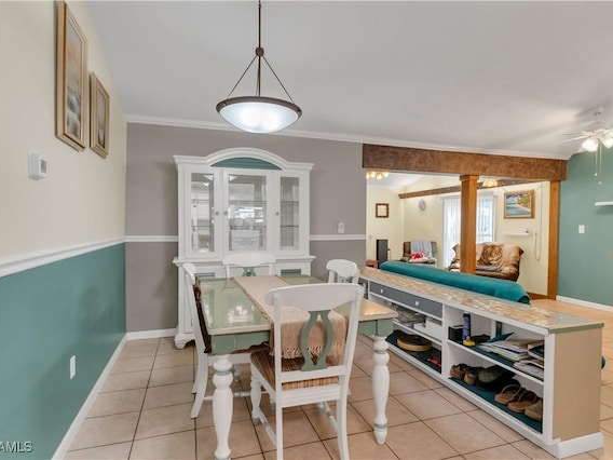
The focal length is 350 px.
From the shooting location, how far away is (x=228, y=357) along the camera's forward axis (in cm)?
178

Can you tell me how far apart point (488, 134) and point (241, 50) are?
3219 millimetres

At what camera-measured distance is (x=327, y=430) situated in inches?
79.2

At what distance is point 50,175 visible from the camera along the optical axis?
163 centimetres

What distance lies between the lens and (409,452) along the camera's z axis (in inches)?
71.7

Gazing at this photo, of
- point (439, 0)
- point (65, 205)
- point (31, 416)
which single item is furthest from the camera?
point (439, 0)

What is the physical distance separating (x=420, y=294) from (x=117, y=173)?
2.80 metres

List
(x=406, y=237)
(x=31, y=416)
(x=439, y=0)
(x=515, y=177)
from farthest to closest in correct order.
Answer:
(x=406, y=237), (x=515, y=177), (x=439, y=0), (x=31, y=416)

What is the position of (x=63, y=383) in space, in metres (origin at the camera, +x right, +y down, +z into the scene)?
(-1.24, 0.78, 1.78)

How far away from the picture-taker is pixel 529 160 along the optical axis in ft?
17.3

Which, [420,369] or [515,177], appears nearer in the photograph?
[420,369]

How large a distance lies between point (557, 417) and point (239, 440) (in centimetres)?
166

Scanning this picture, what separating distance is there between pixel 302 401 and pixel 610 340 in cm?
379

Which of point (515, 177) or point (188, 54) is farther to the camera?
point (515, 177)

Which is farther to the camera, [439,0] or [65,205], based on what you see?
[439,0]

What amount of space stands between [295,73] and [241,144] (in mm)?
1161

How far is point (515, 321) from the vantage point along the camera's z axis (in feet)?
6.39

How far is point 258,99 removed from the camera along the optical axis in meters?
1.79

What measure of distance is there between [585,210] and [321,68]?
4702 millimetres

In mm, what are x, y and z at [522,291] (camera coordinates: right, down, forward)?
(1446, 408, 2367)

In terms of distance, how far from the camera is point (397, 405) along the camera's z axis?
7.55 ft

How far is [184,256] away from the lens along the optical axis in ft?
11.0

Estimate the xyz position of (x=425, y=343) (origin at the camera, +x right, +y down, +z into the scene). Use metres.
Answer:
(1.02, 0.97, 3.02)
